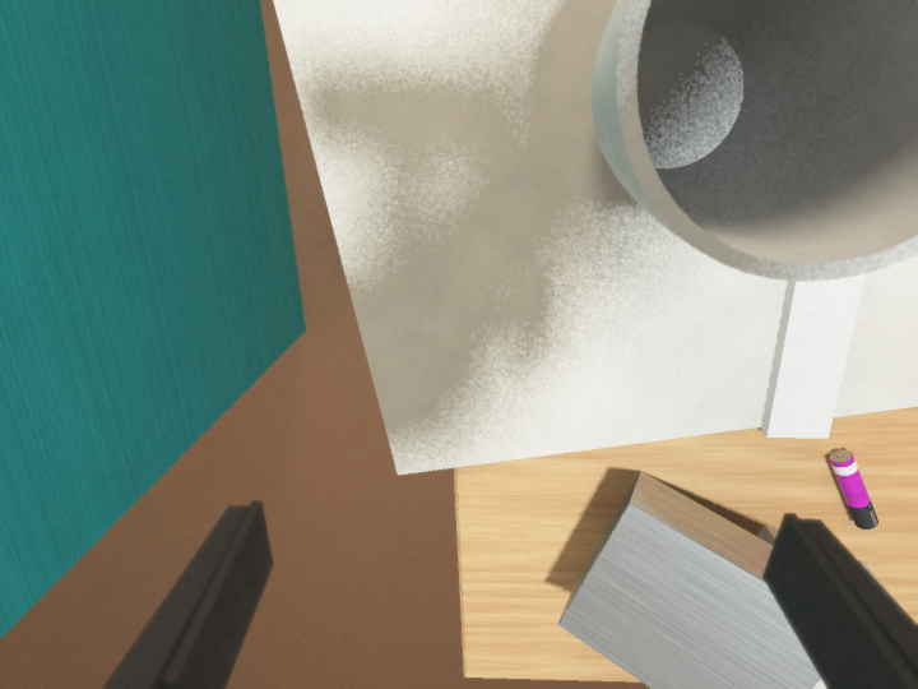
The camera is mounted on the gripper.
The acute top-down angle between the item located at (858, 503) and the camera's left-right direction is 61 degrees.
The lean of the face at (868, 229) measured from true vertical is 2 degrees.
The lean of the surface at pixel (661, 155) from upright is 90 degrees.
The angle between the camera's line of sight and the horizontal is 70 degrees.
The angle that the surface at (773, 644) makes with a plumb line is 67 degrees.
